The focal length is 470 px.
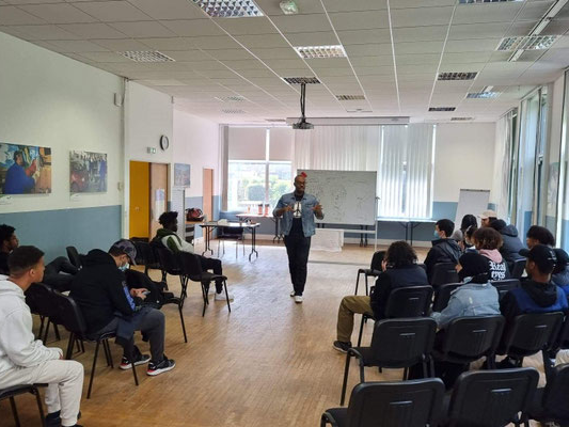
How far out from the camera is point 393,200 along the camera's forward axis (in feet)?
43.3

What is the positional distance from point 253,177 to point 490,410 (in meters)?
12.3

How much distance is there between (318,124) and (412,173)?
9.80ft

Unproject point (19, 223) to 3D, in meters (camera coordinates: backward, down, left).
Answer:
(-6.06, 0.13, 3.40)

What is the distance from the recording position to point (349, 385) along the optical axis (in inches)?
151

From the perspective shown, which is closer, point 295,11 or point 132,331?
point 132,331

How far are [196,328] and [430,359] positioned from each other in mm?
2903

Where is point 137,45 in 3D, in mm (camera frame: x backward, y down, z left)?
(-6119, -2190, 1918)

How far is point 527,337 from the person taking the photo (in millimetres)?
3143

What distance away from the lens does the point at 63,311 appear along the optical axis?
3561 mm

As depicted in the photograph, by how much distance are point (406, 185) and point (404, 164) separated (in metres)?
0.57

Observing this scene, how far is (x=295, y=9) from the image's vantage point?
15.2 feet

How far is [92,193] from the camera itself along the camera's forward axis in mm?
7548

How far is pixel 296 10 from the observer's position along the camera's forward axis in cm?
467

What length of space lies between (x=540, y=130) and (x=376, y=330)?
22.4ft

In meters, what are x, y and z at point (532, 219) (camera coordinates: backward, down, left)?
(-8.41, 0.11, -4.48)

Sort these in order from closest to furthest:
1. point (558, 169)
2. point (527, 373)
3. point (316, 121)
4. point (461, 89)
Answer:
1. point (527, 373)
2. point (558, 169)
3. point (461, 89)
4. point (316, 121)

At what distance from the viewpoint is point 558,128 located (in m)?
7.10

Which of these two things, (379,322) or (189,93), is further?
(189,93)

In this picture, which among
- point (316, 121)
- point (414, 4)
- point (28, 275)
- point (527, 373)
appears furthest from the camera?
point (316, 121)

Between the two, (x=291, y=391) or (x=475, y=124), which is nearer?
(x=291, y=391)

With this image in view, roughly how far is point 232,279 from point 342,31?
4541mm

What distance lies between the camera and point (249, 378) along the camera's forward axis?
156 inches
